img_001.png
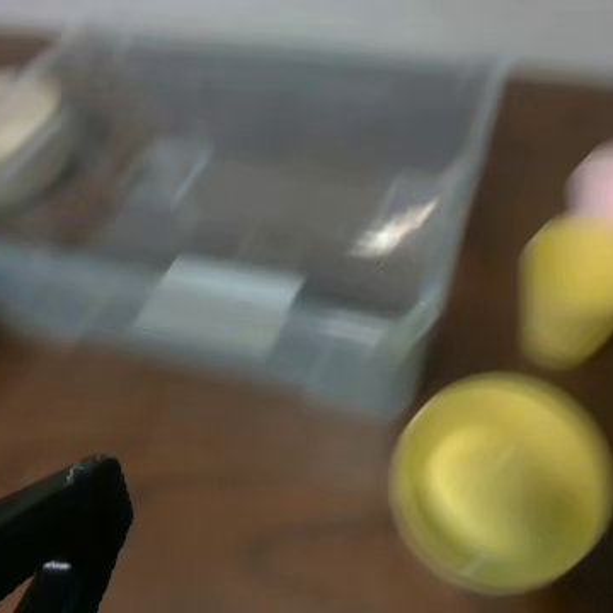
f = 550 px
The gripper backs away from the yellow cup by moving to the left.
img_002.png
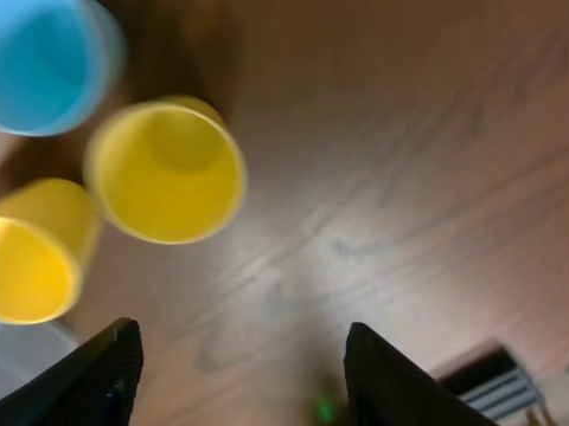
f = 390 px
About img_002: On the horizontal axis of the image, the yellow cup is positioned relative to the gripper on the left.
